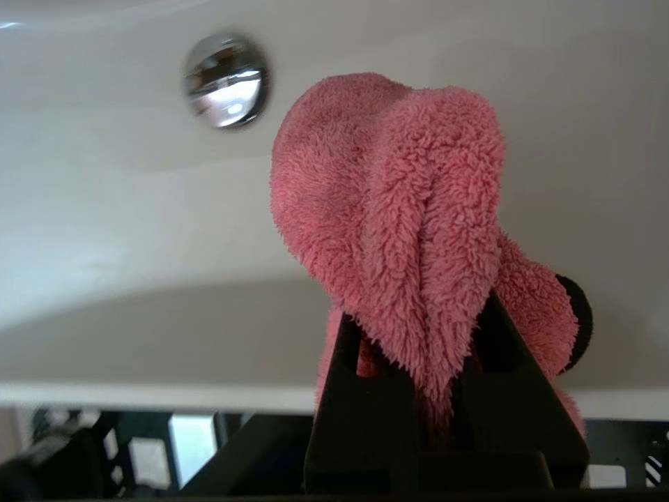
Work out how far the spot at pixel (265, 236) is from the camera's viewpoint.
385 mm

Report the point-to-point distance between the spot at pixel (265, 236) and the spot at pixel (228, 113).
105 mm

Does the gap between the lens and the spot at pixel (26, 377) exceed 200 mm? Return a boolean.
true

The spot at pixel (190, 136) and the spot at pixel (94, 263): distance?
152 mm

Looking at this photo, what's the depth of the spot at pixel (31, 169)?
439 mm

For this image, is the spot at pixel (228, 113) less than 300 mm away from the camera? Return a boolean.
false

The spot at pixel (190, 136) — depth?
403 mm

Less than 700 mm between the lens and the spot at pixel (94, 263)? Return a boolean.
true

